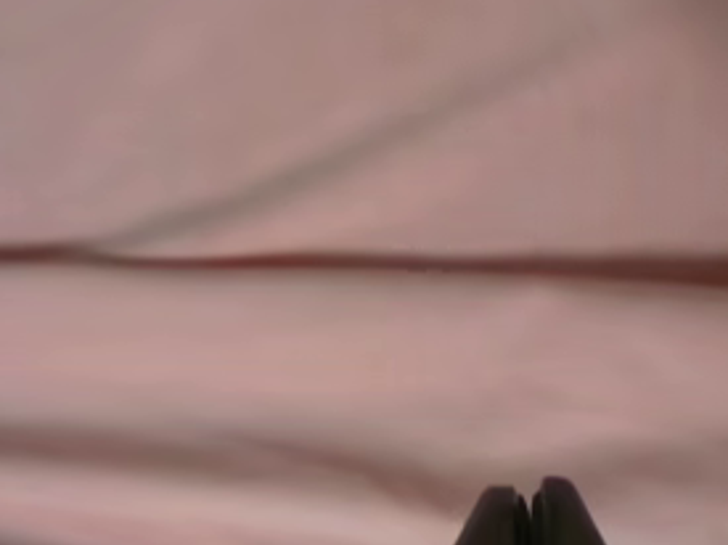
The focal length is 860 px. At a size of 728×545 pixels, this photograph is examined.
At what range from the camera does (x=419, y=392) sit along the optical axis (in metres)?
0.201

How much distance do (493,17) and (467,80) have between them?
0.049 feet

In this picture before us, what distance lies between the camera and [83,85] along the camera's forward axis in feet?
0.743

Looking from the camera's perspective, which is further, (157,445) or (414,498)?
(157,445)

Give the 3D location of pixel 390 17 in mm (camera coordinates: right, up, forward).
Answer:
(6, 57, 193)

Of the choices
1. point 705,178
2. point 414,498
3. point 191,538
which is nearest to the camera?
point 705,178

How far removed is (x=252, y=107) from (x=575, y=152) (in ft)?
0.255

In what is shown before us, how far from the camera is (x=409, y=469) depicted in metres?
0.204

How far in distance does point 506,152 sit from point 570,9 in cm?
3.4

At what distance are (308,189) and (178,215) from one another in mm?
35

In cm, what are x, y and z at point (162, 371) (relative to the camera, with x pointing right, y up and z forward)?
(-4.8, -2.4, 22.7)

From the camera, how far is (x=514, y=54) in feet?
0.601

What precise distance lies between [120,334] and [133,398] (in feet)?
0.054

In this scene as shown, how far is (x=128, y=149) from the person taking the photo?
0.734 ft

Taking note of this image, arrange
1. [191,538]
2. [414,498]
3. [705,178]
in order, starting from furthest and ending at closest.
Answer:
[191,538]
[414,498]
[705,178]

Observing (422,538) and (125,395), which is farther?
(125,395)

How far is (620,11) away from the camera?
0.173 m

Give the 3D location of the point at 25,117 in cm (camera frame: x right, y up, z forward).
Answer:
(-8.4, 4.0, 23.4)

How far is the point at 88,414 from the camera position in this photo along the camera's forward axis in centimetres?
23.7

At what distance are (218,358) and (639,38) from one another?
12.5cm

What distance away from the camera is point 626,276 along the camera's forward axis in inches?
7.05

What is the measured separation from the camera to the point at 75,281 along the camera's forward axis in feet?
0.768

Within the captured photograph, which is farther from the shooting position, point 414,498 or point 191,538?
point 191,538
